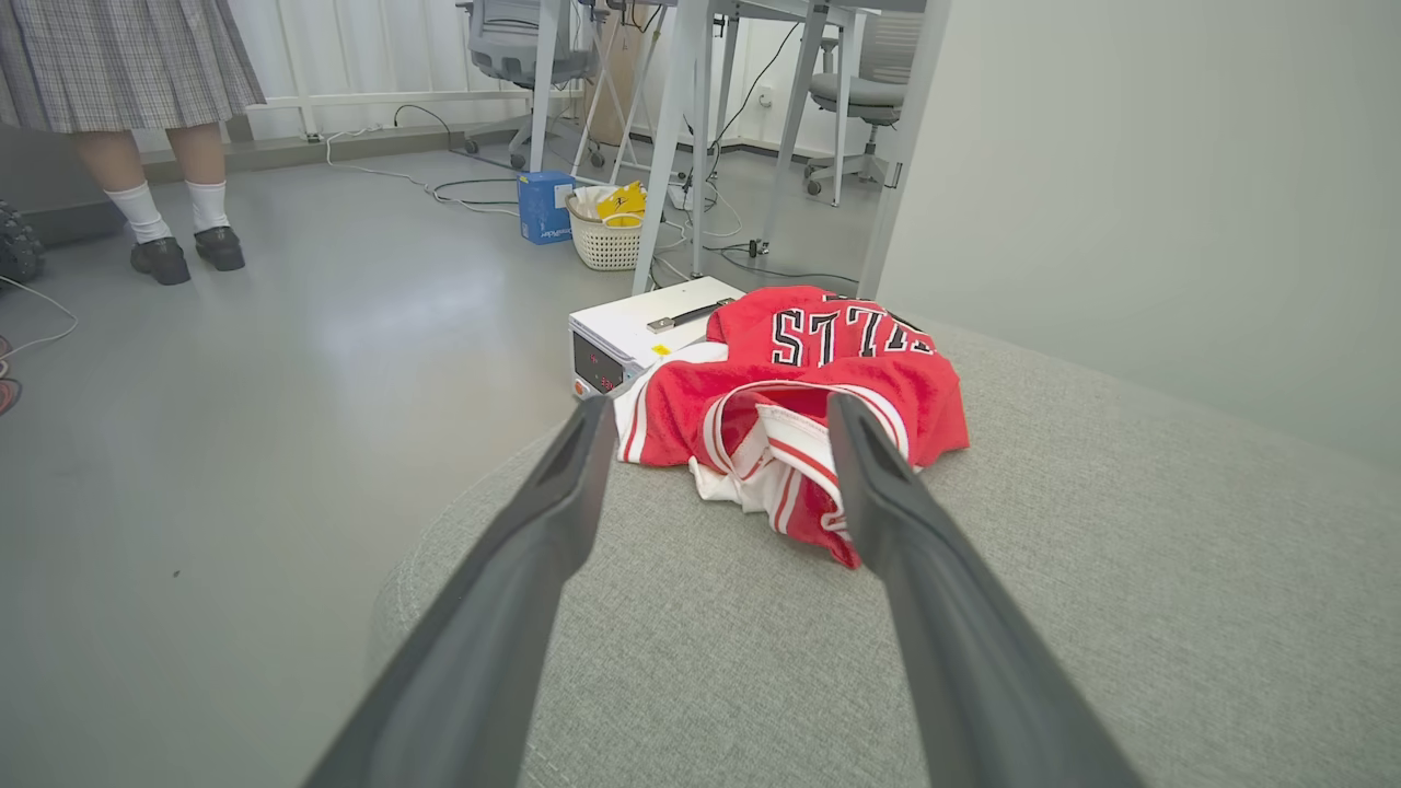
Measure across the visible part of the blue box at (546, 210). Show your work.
Real size ≈ 21.7 cm
Edges: (546, 171), (546, 243)
Apparent size = 243 − 171 = 72 px
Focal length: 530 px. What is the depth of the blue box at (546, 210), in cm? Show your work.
Depth = focal length × real size / apparent size = 530 × 21.7 / 72 = 159.7 cm
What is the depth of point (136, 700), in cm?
53.8
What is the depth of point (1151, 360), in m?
0.63
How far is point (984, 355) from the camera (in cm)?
46.3
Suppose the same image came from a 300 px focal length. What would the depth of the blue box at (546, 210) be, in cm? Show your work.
Depth = focal length × real size / apparent size = 300 × 21.7 / 72 = 90.4 cm
